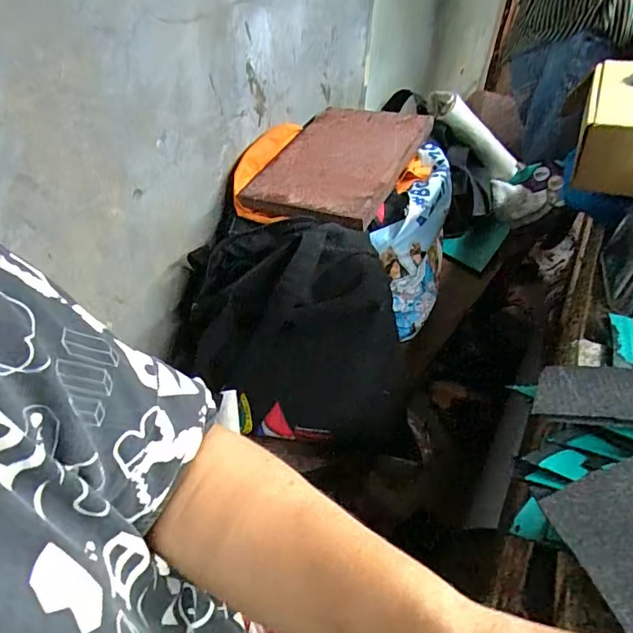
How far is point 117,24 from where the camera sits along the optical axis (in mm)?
460

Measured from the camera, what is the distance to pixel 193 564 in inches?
10.45

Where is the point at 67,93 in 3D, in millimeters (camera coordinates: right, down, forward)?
(-225, -201, 434)

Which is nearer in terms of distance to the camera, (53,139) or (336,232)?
(53,139)

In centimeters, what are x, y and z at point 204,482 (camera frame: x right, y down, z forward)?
(-6.3, 9.4, 27.3)

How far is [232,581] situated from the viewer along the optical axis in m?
0.252

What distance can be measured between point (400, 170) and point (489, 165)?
1.116ft

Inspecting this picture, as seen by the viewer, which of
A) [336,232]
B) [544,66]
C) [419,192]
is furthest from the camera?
[544,66]

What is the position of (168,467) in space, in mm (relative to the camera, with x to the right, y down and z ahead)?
(-81, 83, 264)

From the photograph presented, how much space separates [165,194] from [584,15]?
0.782 meters

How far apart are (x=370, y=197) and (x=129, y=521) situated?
469 mm

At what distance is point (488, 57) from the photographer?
1677mm

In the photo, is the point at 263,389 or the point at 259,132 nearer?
the point at 263,389

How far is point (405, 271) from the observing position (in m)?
0.642

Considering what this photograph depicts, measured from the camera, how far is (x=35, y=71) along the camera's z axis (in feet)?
1.307

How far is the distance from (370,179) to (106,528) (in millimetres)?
508

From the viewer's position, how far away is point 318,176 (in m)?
0.647

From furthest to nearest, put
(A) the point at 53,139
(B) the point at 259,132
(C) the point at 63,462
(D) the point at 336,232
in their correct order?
(B) the point at 259,132 > (D) the point at 336,232 > (A) the point at 53,139 > (C) the point at 63,462

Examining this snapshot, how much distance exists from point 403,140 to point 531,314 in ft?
2.749

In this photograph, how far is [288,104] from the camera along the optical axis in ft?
2.466

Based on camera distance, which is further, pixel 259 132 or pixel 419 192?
pixel 259 132

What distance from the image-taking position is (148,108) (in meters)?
0.519

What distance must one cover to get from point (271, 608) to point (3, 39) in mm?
430
